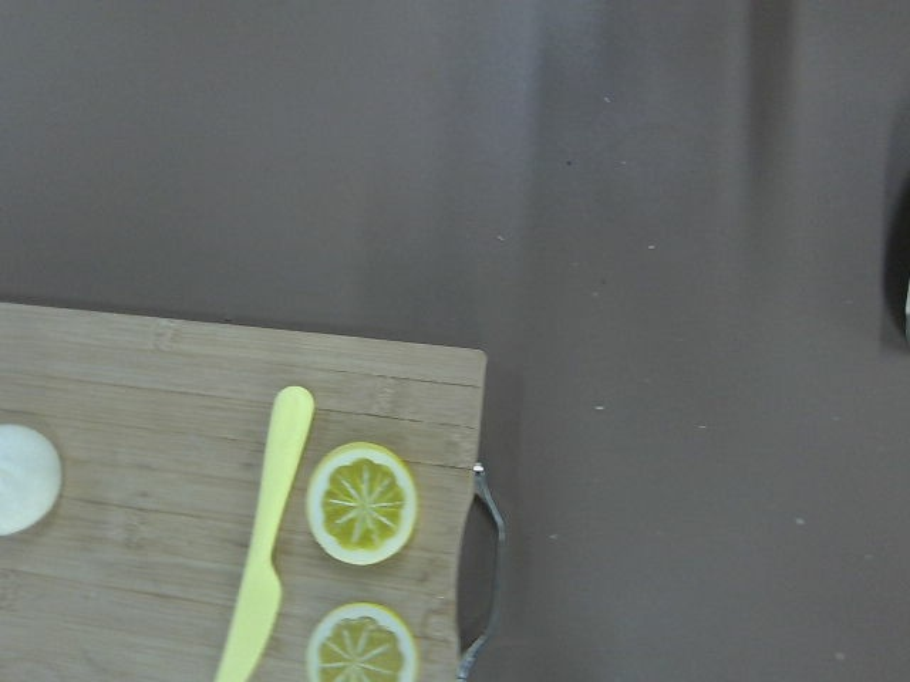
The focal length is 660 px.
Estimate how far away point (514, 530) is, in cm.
35.6
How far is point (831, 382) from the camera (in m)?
0.347
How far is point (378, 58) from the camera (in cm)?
40.2
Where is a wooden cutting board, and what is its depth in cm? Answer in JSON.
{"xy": [118, 588], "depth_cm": 37.4}
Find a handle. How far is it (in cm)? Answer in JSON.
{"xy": [292, 408], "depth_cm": 36.7}
